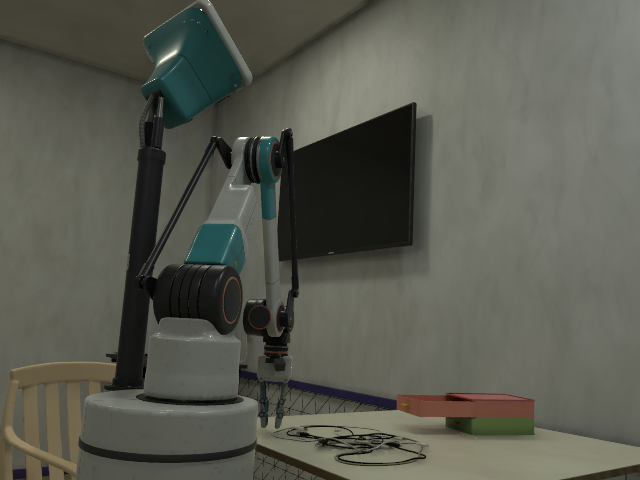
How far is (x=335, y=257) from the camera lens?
2925 millimetres

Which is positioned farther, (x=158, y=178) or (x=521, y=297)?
(x=521, y=297)

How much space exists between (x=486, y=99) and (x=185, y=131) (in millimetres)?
2642

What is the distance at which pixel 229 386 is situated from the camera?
96.8cm

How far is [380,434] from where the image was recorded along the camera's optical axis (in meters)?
1.50

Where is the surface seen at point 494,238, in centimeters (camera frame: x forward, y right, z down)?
(212.6, 65.5, -0.6)

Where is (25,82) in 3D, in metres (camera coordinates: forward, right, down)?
(3.659, -1.902, -1.017)

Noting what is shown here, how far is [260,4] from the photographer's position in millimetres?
3057

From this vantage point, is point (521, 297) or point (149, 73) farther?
point (149, 73)

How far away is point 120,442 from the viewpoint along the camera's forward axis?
0.84 m

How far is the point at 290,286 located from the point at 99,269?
143.9 cm

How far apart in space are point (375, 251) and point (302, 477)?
1.24 m

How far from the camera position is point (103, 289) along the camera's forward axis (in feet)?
12.53

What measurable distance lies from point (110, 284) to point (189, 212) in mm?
778

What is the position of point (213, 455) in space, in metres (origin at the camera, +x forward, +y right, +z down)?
(0.862, -0.162, 0.328)

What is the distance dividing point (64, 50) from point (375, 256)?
2565 millimetres

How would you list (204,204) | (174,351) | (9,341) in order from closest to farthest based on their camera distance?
(174,351)
(9,341)
(204,204)

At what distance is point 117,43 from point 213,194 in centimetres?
124.1

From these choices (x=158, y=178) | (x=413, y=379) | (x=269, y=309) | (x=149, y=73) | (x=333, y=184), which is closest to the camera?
(x=158, y=178)

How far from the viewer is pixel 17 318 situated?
3.50m

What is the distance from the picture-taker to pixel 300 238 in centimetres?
308.9

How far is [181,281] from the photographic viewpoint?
3.218ft
